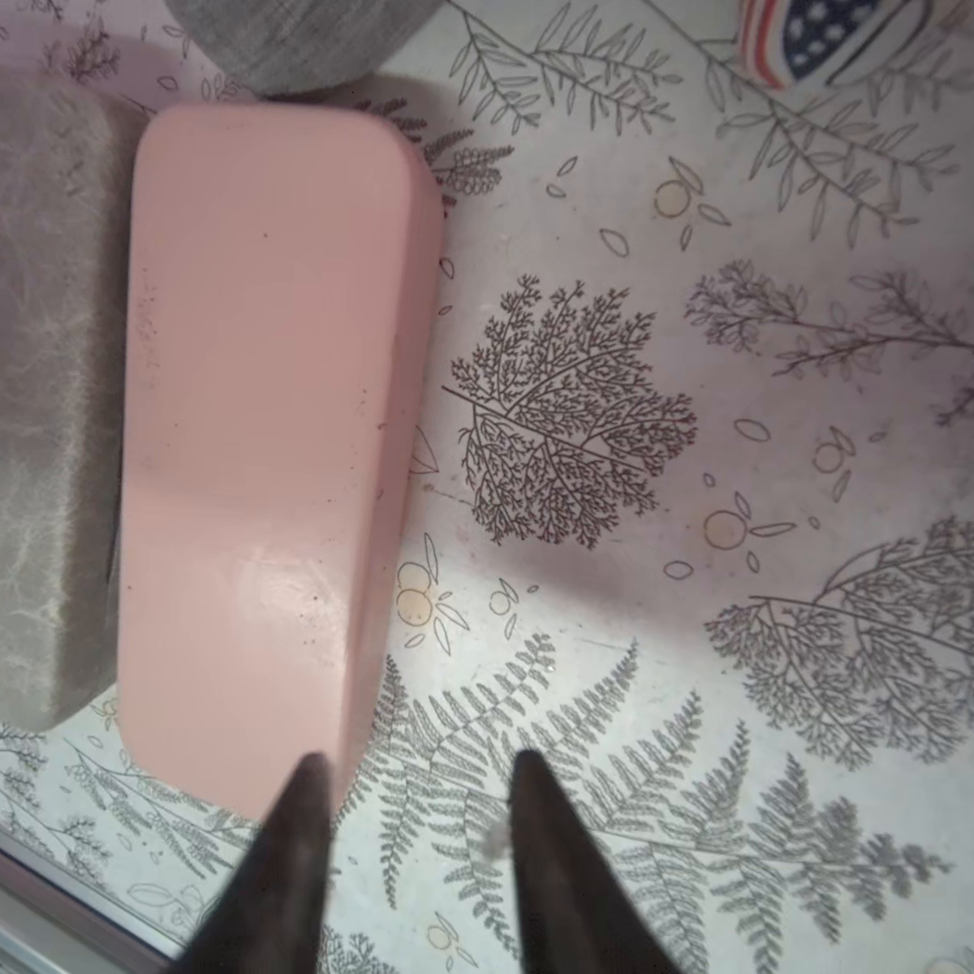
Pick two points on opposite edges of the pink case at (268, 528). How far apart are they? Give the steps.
Actual size ~ 16.4 cm
Endpoints: (252, 817), (293, 106)
Apparent size = sqrt((293 - 252)**2 + (817 - 106)**2) = 712 px
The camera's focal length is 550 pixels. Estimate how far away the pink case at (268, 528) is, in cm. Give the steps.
Depth = focal length * actual size / apparent size = 550 * 16.4 / 712 = 12.7 cm
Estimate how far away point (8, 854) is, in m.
0.214
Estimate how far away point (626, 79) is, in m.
0.128
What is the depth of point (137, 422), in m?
0.137
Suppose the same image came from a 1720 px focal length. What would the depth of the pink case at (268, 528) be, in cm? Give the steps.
Depth = focal length * actual size / apparent size = 1720 * 16.4 / 712 = 39.6 cm
